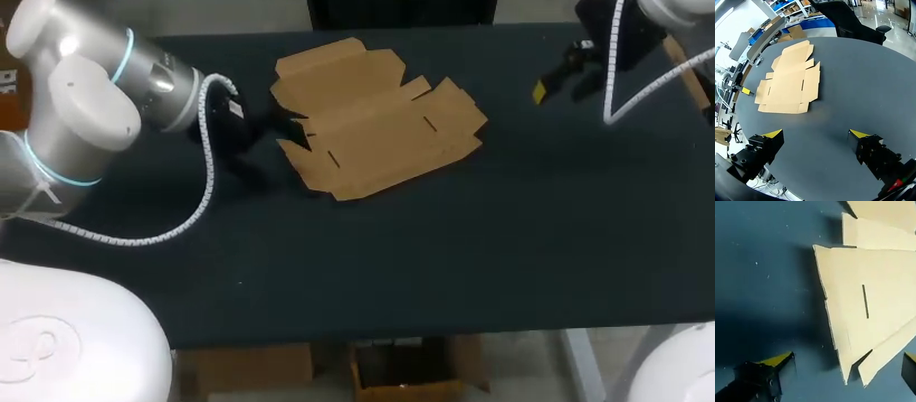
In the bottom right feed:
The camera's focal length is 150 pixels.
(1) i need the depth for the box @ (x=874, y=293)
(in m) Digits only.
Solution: 0.197
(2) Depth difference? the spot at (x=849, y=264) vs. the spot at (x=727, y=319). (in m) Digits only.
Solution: 0.063
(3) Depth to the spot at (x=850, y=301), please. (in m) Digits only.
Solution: 0.173
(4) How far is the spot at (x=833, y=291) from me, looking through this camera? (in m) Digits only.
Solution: 0.148
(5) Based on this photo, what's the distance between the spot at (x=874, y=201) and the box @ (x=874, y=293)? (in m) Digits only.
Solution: 0.155
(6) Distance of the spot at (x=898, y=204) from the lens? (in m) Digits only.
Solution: 0.238
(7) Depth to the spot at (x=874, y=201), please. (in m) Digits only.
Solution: 0.198
